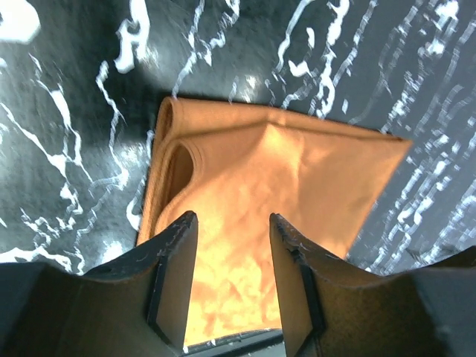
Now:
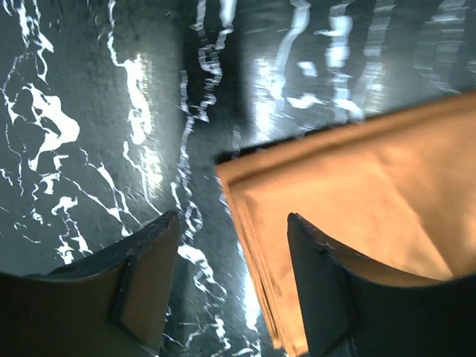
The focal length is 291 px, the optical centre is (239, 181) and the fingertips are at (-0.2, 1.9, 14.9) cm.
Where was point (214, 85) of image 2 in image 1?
[229, 24]
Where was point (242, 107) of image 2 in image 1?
[247, 57]
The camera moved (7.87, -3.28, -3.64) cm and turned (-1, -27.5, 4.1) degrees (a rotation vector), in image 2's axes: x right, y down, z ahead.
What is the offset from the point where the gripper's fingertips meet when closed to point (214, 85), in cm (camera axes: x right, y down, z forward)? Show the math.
Match in image 1: (229, 24)
Lens distortion: small
With the camera's turn undone = (229, 24) rotated by (1, 27.5, -4.1) degrees = (365, -3)
Parallax in x = 365 − 214 = 151 px
Pixels from centre = 365 − 239 = 126 px
Depth = (focal length × move right − pixels from centre × move ahead) ÷ parallax = (291 × 7.87 − 126 × (-3.64)) ÷ 151 = (2290.17 − (-458.64)) ÷ 151 = 2748.81 ÷ 151 = 18.2 cm
Right of the camera = (x − centre x) × depth ÷ focal length = (214 − 239) × 18.2 ÷ 291 = -1.6 cm
Down from the camera = (y − centre y) × depth ÷ focal length = (85 − 181) × 18.2 ÷ 291 = -6.0 cm
From the fingertips = (right, down, depth) − fingertips = (-1.6, -6.0, 18.2) − (-0.2, 1.9, 14.9) = (-1.4, -7.9, 3.3) cm
Between the fingers? no
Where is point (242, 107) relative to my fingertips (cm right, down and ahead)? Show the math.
Match in image 1: (247, 57)
Lens distortion: small
With the camera's turn undone = (247, 57) rotated by (1, 27.5, -4.1) degrees = (390, 28)
Parallax in x = 390 − 242 = 148 px
Pixels from centre = 390 − 239 = 151 px
Depth = (focal length × move right − pixels from centre × move ahead) ÷ parallax = (291 × 7.87 − 151 × (-3.64)) ÷ 148 = (2290.17 − (-549.64)) ÷ 148 = 2839.81 ÷ 148 = 19.2 cm
Right of the camera = (x − centre x) × depth ÷ focal length = (242 − 239) × 19.2 ÷ 291 = 0.2 cm
Down from the camera = (y − centre y) × depth ÷ focal length = (107 − 181) × 19.2 ÷ 291 = -4.9 cm
From the fingertips = (right, down, depth) − fingertips = (0.2, -4.9, 19.2) − (-0.2, 1.9, 14.9) = (0.4, -6.8, 4.3) cm
Between the fingers? no
